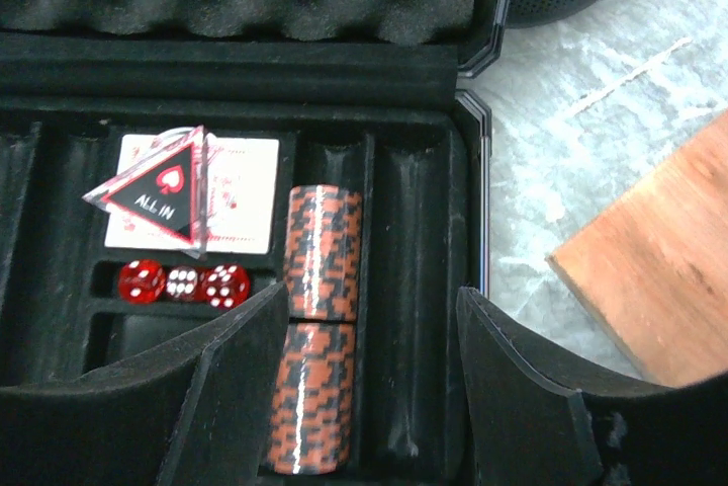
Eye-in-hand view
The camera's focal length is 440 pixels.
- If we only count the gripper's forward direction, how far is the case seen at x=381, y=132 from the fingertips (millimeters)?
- 125 millimeters
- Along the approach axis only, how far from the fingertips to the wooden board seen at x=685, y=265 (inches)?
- 2.7 inches
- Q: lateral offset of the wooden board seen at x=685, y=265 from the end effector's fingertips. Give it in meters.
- right by 0.177 meters
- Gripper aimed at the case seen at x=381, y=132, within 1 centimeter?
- no
